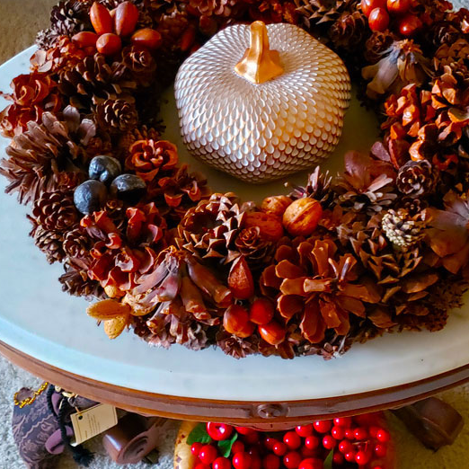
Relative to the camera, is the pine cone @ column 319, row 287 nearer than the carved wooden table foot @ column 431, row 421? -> Yes
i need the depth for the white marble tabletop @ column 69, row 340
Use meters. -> 0.97 m from the camera.
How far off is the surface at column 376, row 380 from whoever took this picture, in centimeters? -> Close to 95 cm.
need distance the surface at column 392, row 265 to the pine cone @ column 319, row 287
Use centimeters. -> Approximately 7 cm.
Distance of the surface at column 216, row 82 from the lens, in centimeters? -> It's roughly 105 cm from the lens.
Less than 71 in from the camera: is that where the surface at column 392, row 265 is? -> Yes
